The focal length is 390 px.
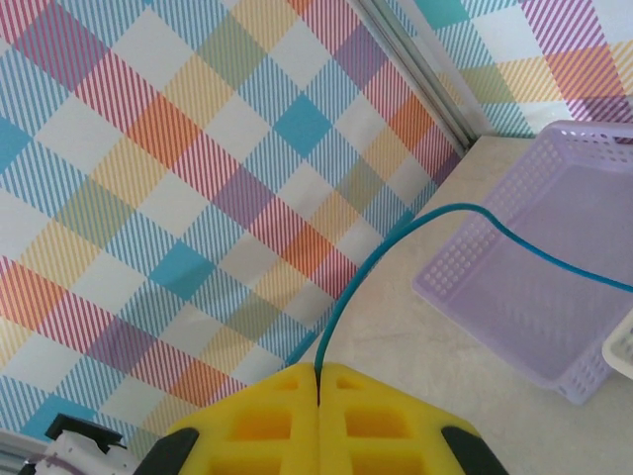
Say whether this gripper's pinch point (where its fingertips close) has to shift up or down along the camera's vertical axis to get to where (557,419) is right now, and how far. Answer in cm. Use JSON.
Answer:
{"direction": "down", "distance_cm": 16.7}

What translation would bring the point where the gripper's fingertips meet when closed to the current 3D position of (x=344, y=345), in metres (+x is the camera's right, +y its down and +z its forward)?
(0.060, 0.167, 0.641)

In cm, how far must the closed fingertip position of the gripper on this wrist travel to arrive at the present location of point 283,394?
1.9

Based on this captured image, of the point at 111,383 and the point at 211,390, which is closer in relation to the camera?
the point at 111,383

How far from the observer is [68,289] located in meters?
0.642

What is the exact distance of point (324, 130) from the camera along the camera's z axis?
2.450ft

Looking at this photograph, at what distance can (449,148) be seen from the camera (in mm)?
879

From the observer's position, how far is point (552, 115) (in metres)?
0.650

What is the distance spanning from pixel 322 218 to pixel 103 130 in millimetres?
418

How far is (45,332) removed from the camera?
25.38 inches

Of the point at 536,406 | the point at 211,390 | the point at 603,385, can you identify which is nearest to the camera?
the point at 603,385

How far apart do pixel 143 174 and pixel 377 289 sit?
1.549 ft

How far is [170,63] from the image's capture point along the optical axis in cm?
61.4

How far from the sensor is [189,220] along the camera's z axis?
0.689m

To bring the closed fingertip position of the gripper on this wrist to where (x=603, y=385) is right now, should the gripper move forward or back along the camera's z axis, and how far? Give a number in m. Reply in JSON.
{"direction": "forward", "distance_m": 0.327}

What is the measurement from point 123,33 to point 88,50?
0.187 ft

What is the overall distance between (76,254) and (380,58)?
25.69 inches

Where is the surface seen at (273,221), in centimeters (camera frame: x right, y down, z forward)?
(-7.4, -3.4, 75.2)

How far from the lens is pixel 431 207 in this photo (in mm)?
800

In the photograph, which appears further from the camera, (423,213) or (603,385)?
(423,213)

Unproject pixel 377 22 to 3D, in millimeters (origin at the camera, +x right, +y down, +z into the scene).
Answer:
(121, -399, 712)

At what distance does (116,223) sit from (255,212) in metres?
0.239

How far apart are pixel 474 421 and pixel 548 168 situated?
15.65 inches

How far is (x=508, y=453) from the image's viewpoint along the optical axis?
0.443 metres

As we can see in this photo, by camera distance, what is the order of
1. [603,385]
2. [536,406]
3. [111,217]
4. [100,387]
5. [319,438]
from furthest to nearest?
[100,387] → [111,217] → [536,406] → [603,385] → [319,438]

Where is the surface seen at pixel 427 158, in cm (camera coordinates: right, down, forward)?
(25.7, -17.8, 86.2)

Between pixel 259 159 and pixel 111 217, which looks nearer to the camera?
pixel 111 217
